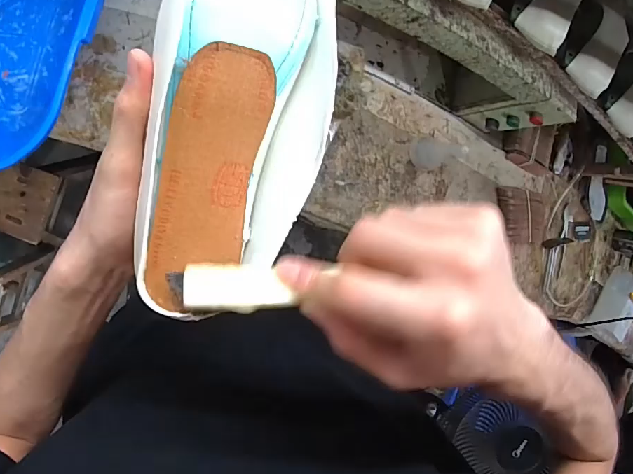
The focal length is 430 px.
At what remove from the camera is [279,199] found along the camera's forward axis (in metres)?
0.229

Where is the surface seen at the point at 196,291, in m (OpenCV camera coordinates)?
(-0.058, 0.026, 0.203)

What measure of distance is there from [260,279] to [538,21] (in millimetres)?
568

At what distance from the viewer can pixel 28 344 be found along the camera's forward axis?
25.2 centimetres

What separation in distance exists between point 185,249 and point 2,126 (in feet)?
2.017

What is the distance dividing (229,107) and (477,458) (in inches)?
35.38

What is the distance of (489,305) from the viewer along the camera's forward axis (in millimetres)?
187

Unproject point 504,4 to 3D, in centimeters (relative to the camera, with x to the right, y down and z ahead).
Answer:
(30.9, -32.4, 52.8)

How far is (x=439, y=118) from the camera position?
0.869 meters

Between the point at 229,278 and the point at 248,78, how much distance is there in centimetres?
9.9

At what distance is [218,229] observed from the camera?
0.219 metres

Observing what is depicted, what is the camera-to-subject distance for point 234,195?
218mm

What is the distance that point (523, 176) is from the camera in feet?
3.203

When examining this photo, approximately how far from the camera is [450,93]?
2.855 feet

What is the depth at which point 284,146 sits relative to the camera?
23.1 centimetres

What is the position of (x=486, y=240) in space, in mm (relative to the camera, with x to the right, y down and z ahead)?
(81, 1, 192)
